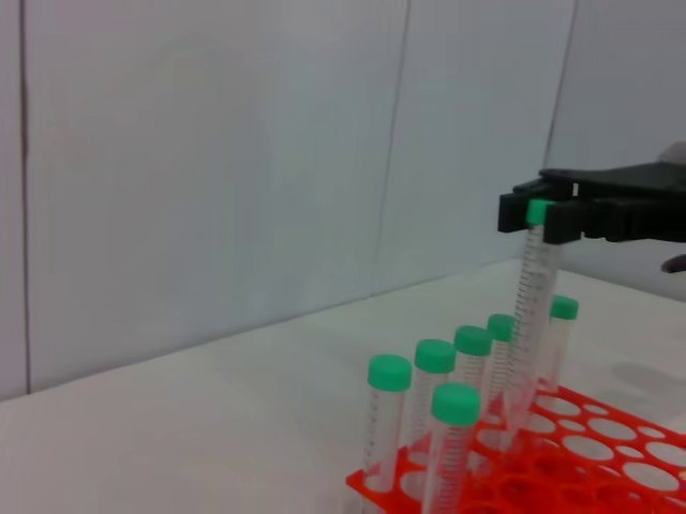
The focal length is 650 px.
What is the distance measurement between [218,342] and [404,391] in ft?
1.041

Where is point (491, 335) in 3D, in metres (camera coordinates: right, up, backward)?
(0.088, -0.043, -0.370)

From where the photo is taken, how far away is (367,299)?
757mm

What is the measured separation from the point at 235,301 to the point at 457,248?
0.375m

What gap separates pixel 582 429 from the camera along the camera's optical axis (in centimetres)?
41.3

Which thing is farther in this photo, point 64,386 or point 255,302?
point 255,302

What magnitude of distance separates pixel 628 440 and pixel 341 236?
0.363 m

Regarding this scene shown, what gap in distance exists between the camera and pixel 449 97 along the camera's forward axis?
29.84 inches

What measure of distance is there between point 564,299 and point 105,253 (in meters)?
0.334

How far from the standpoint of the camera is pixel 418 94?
2.343 ft

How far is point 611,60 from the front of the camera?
90.6 centimetres

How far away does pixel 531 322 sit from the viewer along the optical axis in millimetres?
375

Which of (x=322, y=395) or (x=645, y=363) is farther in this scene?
(x=645, y=363)

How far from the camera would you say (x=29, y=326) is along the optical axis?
0.469m

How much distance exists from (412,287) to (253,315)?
0.258 m

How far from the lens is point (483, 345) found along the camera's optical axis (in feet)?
1.191

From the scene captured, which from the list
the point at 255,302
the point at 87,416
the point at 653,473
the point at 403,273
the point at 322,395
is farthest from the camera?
the point at 403,273

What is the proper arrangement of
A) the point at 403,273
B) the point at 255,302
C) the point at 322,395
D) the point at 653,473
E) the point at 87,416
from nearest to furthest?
the point at 653,473
the point at 87,416
the point at 322,395
the point at 255,302
the point at 403,273

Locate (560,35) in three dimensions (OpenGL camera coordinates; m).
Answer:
(0.307, 0.307, -0.902)

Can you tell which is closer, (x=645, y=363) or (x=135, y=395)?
(x=135, y=395)

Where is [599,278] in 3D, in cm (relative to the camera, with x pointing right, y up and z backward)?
(38.9, -2.8, -97.0)

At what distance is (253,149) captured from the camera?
0.569m

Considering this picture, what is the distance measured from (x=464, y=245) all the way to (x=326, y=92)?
359 mm
